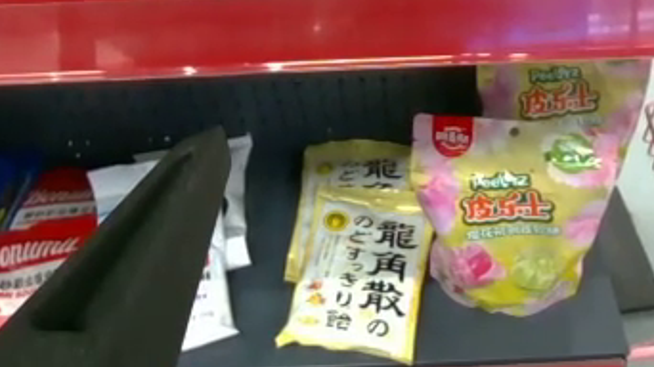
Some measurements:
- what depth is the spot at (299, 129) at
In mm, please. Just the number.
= 768
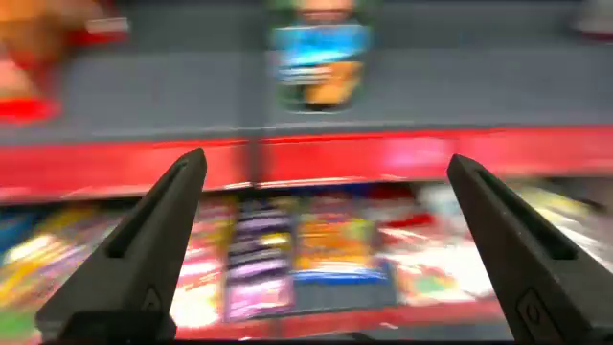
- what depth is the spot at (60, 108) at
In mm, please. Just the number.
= 238
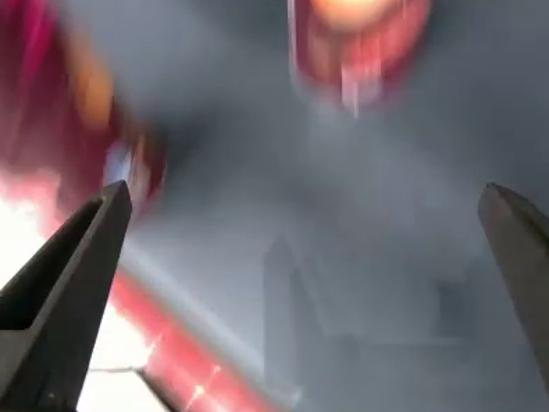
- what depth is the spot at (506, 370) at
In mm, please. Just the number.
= 178
